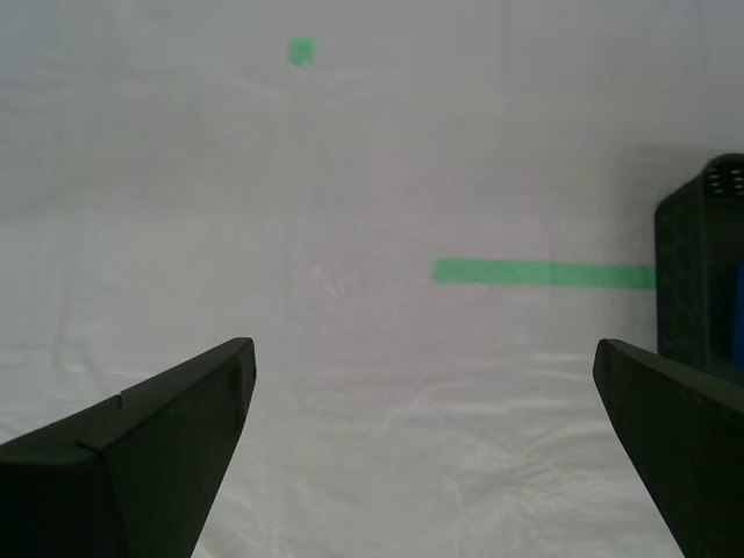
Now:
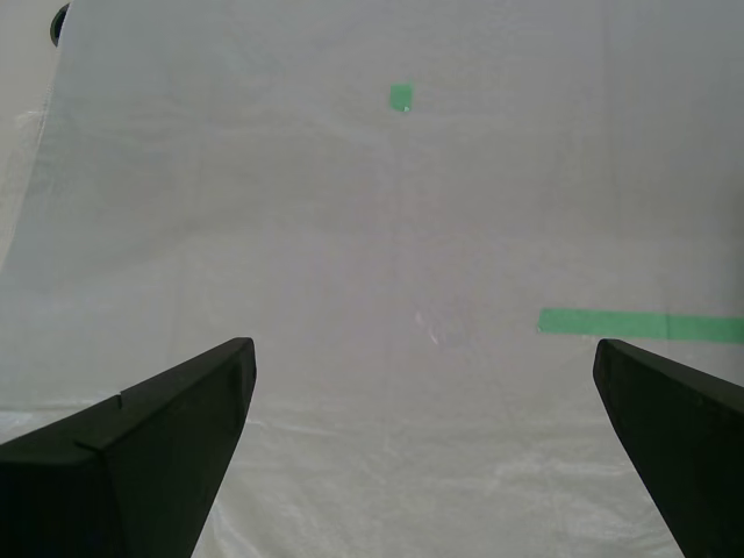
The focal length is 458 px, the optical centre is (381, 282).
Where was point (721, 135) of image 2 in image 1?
[604, 91]
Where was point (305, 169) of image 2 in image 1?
[200, 118]
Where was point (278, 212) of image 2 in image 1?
[172, 162]
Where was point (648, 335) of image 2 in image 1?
[530, 279]
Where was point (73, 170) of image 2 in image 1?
out of view
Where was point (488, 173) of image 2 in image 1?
[384, 124]
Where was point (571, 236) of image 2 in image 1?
[462, 186]
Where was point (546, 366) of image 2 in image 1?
[434, 310]
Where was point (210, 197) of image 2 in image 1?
[101, 146]
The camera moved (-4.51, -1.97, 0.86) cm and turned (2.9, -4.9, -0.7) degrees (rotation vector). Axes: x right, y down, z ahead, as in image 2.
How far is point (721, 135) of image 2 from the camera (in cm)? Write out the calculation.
Match in image 1: (604, 91)
Lens distortion: small
With the camera's turn undone = (604, 91) rotated by (-2.9, 4.9, 0.7) degrees = (652, 113)
Parallax in x = 652 - 721 = -69 px
Pixels from centre = 652 - 381 = 271 px
Depth = (focal length · move right - pixels from centre · move ahead) / parallax = (458 · (-4.51) - 271 · 0.86) / (-69) = (-2065.58 - 233.06) / (-69) = -2298.64 / (-69) = 33.3 cm
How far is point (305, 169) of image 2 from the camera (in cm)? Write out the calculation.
Match in image 1: (200, 118)
Lens distortion: small
With the camera's turn undone = (200, 118) rotated by (-2.9, 4.9, 0.7) degrees = (248, 146)
Parallax in x = 248 - 305 = -57 px
Pixels from centre = 248 - 381 = -133 px
Depth = (focal length · move right - pixels from centre · move ahead) / parallax = (458 · (-4.51) - (-133) · 0.86) / (-57) = (-2065.58 - (-114.38)) / (-57) = -1951.2 / (-57) = 34.2 cm
